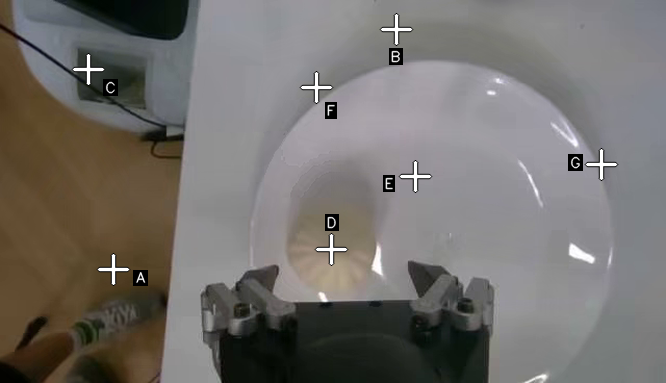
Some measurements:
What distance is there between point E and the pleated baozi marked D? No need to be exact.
About 10 centimeters.

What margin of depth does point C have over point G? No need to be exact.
About 52 centimeters.

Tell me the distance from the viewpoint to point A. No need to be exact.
About 110 centimeters.

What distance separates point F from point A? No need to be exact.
About 111 centimeters.

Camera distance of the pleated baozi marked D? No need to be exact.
About 28 centimeters.

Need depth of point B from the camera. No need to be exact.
About 32 centimeters.

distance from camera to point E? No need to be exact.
About 32 centimeters.

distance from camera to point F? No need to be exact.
About 32 centimeters.

